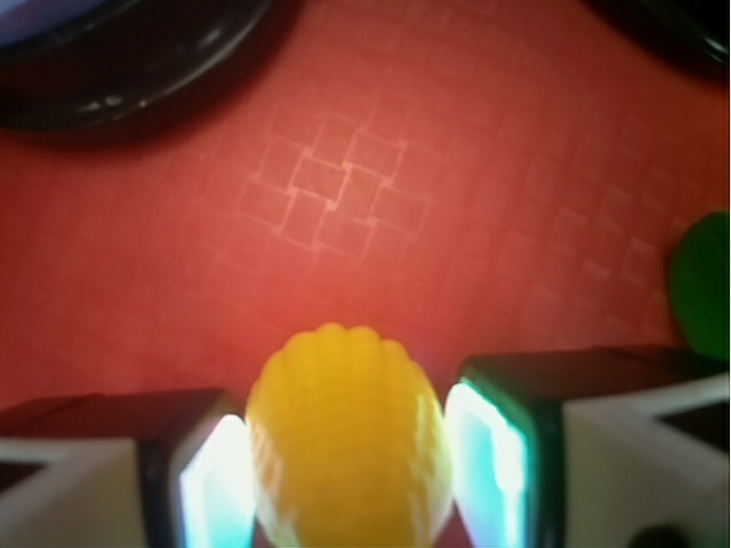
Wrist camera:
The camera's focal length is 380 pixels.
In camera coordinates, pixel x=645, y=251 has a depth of 0.073 metres.
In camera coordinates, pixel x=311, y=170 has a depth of 0.073 metres.
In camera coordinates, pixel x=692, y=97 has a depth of 0.074 metres.
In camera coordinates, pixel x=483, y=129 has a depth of 0.074 metres.
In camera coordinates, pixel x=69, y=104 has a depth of 0.064 metres.
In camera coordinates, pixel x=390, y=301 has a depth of 0.072 metres.
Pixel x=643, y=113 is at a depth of 0.074 metres.
